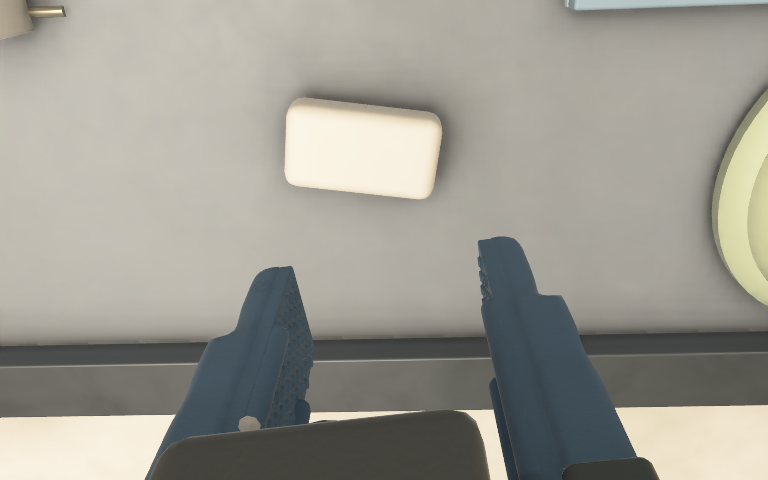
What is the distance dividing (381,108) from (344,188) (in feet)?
0.168

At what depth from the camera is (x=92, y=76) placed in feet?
1.128

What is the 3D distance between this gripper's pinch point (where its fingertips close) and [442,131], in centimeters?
21.8

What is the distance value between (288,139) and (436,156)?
8.6cm

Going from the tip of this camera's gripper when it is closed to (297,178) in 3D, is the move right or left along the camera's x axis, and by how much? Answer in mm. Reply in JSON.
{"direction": "left", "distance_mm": 53}

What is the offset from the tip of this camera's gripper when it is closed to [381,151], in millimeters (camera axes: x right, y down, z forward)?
(-4, -66, 174)

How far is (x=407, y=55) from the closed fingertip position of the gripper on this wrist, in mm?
216

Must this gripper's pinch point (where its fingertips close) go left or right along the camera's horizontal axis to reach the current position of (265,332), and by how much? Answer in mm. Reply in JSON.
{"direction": "left", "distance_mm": 28}

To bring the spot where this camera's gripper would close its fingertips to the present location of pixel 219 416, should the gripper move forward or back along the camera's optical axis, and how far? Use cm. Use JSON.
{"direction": "back", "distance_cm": 5.3}

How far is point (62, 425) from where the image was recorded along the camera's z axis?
0.502 metres

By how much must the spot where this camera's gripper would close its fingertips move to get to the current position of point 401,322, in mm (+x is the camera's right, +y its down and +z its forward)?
(11, 45, 265)

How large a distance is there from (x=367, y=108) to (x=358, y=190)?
0.048m

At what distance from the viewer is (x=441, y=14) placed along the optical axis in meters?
0.325

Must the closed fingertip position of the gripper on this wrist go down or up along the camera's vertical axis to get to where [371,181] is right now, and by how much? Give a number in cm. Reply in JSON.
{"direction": "up", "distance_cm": 5.0}

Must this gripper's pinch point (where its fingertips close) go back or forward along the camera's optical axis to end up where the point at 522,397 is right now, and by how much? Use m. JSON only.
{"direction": "back", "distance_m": 0.060}

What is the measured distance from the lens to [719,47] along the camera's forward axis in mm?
331

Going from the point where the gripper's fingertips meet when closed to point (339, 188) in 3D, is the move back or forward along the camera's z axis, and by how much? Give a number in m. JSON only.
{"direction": "forward", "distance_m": 0.186}

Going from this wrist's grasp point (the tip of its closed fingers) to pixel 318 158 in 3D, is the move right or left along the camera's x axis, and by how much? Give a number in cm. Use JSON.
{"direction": "left", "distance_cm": 4.0}

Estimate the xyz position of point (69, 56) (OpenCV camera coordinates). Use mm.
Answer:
(-184, -107, 339)

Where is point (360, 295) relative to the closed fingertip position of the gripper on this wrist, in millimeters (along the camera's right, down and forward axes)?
(-19, 24, 255)
